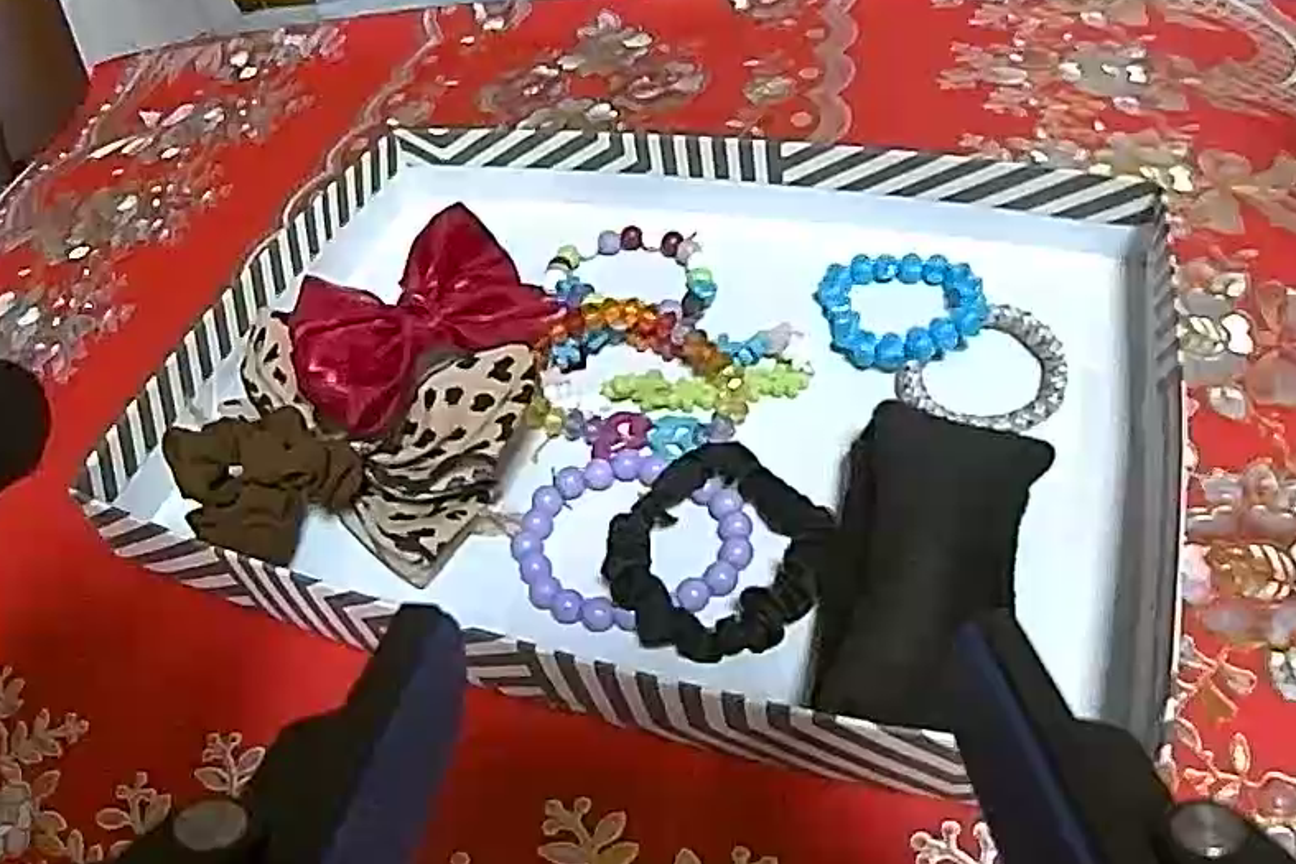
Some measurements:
If pixel rows were numbered from the bottom of the photo upward, which of the black scrunchie or the shiny red fabric bow would sit on a higher-numbered row?

The shiny red fabric bow

If this photo were flipped horizontally, which side would the black cushion-like holder @ <921, 560> be on, left or right?

Left

Taking horizontal pixel position as a number rising toward the right, does the black scrunchie score lower than the shiny red fabric bow?

No

Cropping slivers off the image's lower edge, which object is lost sooner, the black scrunchie or the shiny red fabric bow?

The black scrunchie

If I'm looking into the lens and want the black scrunchie moved next to the shiny red fabric bow, do I move it to my right or left?

Right

Scanning this image right to left, as in Arabic, would you reach the black cushion-like holder @ <921, 560> after or before the centre?

Before

